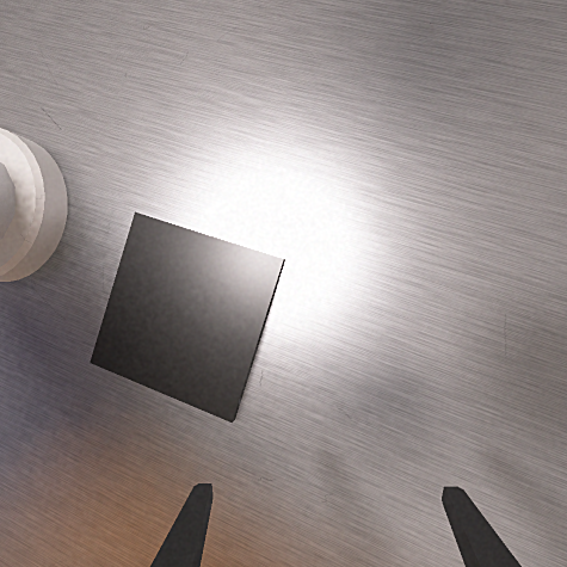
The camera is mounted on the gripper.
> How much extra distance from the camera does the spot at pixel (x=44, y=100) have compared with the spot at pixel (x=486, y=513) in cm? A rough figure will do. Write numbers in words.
five centimetres
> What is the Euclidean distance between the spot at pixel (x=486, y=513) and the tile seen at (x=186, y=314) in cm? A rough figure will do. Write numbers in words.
seventeen centimetres
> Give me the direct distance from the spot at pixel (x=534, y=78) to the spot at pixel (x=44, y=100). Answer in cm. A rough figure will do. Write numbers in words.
twenty-seven centimetres
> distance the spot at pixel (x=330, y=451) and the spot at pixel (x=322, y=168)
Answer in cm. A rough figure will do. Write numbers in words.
fourteen centimetres
